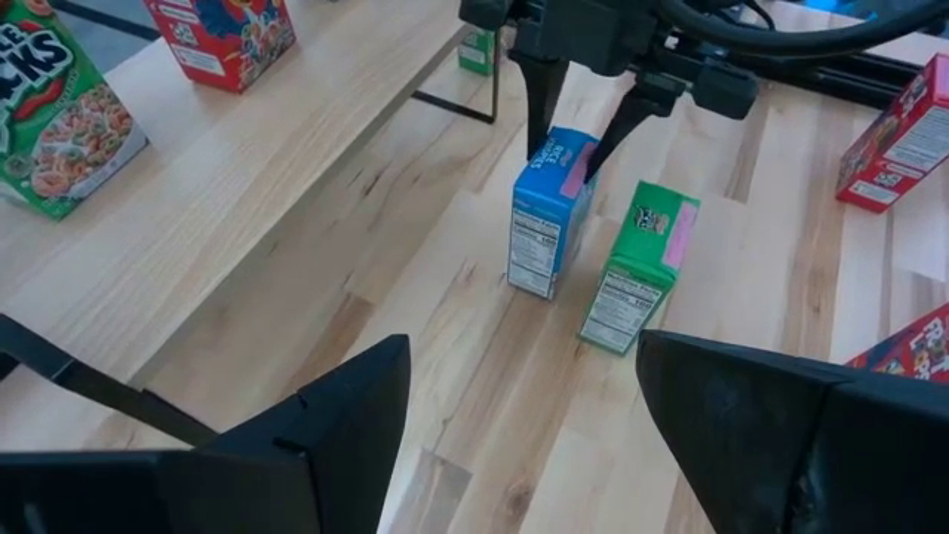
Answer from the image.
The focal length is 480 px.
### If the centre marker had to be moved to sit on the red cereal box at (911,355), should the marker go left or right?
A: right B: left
A

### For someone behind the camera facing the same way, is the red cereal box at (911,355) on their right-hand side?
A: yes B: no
A

